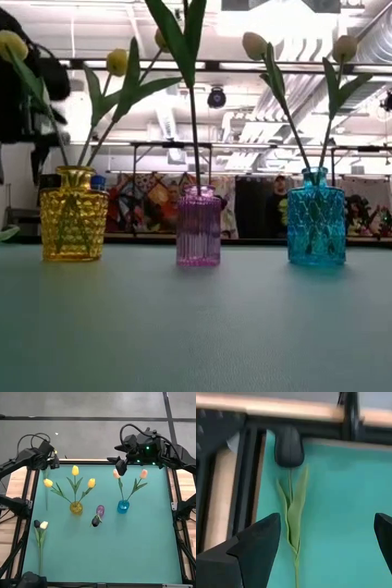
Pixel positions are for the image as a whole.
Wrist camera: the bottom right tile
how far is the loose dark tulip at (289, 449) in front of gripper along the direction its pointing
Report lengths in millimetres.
101
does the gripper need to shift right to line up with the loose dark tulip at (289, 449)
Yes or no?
no
